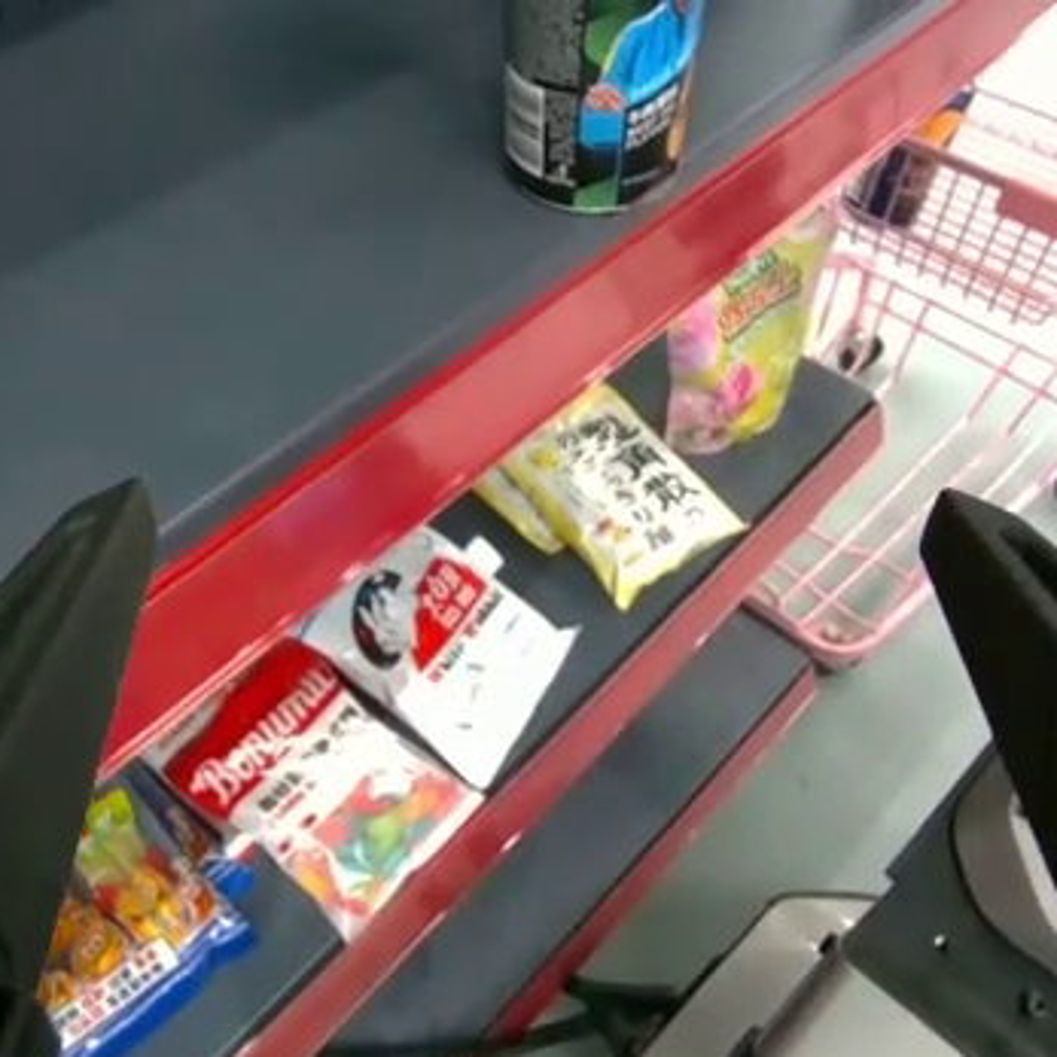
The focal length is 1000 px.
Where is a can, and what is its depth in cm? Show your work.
Location: (598, 50)
Opposite edges: (507, 103), (687, 107)
Apparent size = sqrt((687 - 507)^2 + (107 - 103)^2) = 180 px
True size ≈ 6.2 cm
Depth = focal length * true size / apparent size = 1000 * 6.2 / 180 = 34.4 cm
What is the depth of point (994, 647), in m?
0.112
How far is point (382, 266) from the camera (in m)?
0.344
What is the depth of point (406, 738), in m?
0.685
